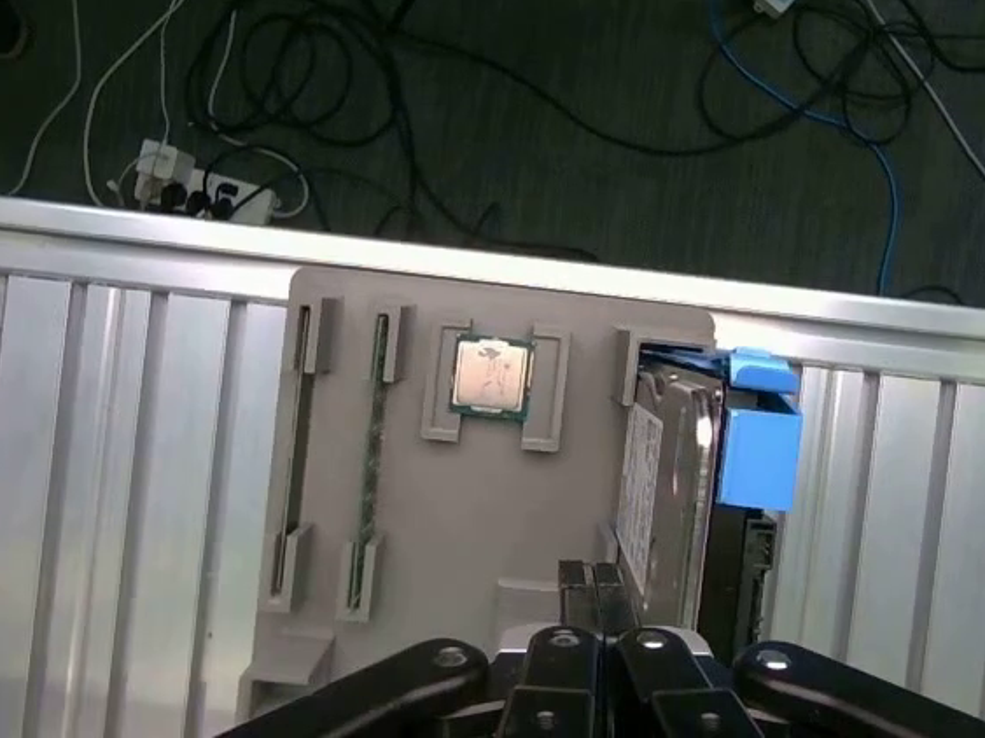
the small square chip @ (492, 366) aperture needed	0.035m.
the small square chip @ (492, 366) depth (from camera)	0.321m.
